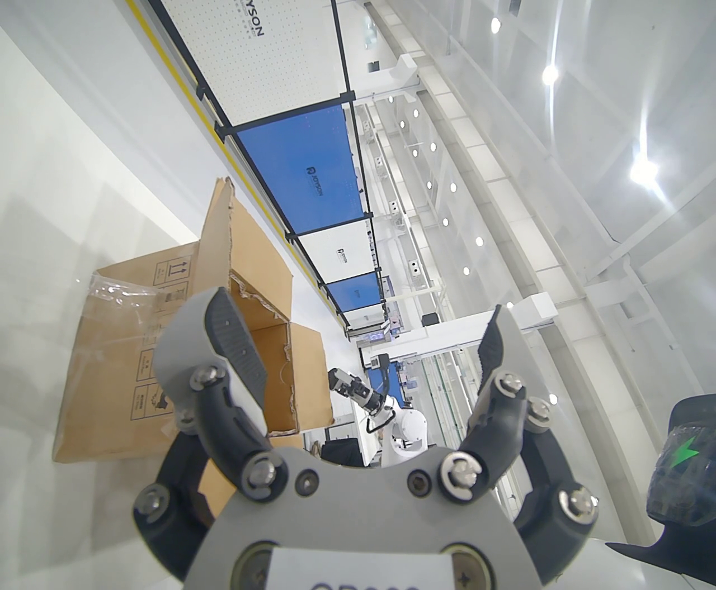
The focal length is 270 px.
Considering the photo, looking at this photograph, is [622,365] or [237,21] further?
[622,365]

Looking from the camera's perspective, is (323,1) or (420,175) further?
(420,175)

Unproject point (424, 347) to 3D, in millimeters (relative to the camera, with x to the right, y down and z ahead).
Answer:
(1403, 1214, 6175)

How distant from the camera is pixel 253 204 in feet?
8.327

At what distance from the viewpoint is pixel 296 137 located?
233.1cm

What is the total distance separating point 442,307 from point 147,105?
665.6cm

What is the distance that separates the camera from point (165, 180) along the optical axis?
1412mm

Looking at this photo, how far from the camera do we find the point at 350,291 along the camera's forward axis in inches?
191.96

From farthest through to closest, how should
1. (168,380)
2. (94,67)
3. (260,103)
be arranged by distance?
(260,103) > (94,67) > (168,380)

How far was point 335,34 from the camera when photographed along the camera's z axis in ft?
5.754

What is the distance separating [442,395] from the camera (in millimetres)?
6844

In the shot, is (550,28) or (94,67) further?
(550,28)

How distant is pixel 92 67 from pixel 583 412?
22.275 ft

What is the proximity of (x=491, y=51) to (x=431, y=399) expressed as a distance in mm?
7747

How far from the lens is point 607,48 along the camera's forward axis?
301.8cm

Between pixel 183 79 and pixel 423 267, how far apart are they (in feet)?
19.667

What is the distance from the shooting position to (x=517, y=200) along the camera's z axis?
5.208m

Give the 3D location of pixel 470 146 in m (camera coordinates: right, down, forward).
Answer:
(2.285, -3.218, 5.656)

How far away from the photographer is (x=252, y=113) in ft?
6.842

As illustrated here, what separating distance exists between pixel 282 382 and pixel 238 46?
2.292 meters

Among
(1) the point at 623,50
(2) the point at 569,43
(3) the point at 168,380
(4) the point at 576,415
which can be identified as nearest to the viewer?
(3) the point at 168,380

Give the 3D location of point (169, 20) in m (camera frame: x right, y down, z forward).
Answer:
(-1.211, -1.707, 1.481)

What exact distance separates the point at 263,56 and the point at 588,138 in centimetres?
454.0
